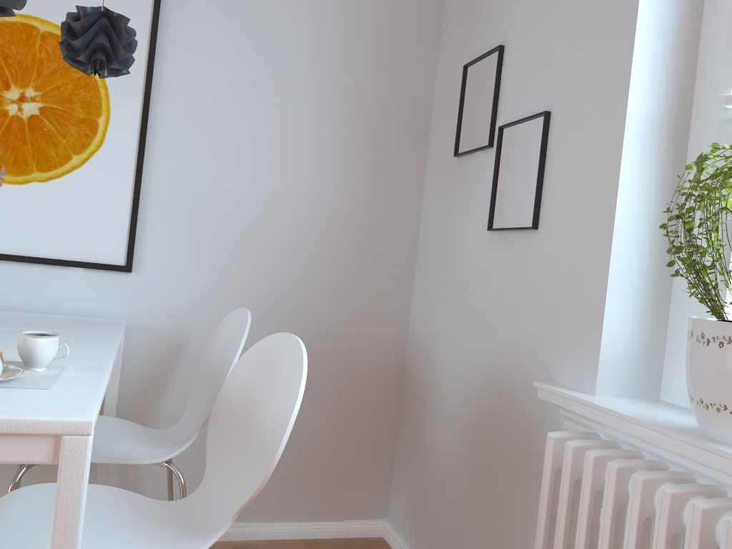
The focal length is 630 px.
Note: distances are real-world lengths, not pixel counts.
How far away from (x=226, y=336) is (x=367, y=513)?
98 cm

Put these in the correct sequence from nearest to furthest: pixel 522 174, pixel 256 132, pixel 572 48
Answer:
1. pixel 572 48
2. pixel 522 174
3. pixel 256 132

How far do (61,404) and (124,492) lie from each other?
56 centimetres

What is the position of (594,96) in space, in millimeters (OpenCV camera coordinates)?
(606, -419, 1551)

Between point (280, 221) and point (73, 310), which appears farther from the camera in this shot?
point (280, 221)

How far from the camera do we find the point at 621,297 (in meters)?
1.45

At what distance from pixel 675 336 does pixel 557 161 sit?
20.6 inches

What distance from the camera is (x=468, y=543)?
6.22 feet

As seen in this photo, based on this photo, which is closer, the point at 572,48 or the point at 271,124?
the point at 572,48

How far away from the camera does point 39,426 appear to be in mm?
915

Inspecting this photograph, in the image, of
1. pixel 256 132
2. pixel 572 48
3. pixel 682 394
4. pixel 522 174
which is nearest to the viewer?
pixel 682 394

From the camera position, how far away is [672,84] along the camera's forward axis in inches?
57.9

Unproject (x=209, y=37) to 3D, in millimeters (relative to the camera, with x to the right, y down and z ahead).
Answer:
(-482, -807, 2224)

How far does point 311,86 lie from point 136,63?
0.61 meters

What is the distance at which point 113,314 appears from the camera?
7.10ft

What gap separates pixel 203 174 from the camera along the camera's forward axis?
2.23 metres

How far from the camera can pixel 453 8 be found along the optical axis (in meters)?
2.39

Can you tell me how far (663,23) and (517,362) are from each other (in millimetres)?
909

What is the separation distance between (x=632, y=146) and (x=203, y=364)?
1425mm

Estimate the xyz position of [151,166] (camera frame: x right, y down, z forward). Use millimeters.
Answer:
(-675, -346, 2183)

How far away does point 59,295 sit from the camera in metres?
2.11

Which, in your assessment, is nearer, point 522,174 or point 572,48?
point 572,48

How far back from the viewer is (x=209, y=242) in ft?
7.38
